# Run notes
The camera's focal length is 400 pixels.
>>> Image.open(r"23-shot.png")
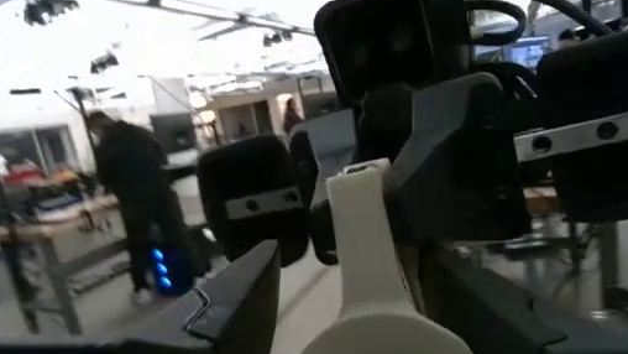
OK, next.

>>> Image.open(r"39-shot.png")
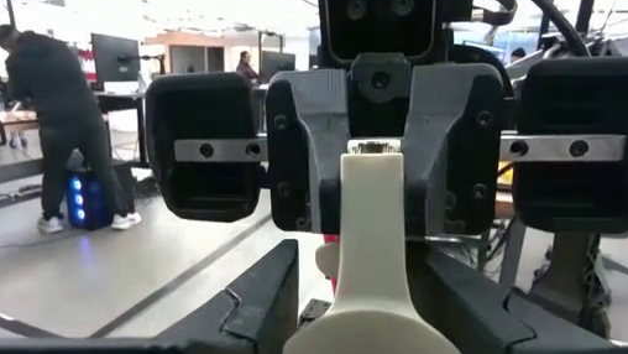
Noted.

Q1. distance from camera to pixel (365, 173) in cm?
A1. 8 cm from the camera.

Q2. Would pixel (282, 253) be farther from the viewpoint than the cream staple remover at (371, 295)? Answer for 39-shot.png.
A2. Yes

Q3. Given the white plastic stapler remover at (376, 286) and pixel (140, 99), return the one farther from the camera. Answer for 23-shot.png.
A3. Pixel (140, 99), it's more distant.

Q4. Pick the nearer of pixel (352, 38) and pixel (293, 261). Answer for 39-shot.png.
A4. Closer: pixel (293, 261)

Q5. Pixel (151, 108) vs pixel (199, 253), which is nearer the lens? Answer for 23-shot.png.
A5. Pixel (199, 253), it seems.

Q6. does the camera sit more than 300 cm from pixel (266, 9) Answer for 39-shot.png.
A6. Yes

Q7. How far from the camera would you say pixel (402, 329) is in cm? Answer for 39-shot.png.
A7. I'd estimate 7 cm.

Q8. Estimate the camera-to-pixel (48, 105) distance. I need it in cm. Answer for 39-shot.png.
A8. Maybe 286 cm.

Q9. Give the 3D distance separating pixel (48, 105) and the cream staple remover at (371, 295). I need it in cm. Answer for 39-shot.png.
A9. Close to 341 cm.

